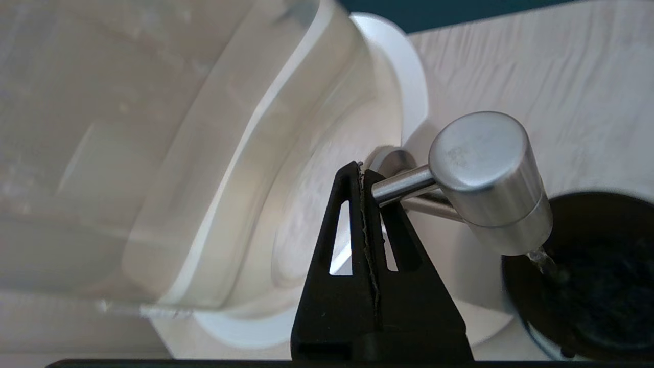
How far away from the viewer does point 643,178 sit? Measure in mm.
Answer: about 267 mm
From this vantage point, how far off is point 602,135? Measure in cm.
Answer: about 29.7 cm
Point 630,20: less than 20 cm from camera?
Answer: no
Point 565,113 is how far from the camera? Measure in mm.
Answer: about 326 mm
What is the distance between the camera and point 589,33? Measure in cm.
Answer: about 33.9 cm
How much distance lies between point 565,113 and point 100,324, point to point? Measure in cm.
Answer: about 127.6 cm
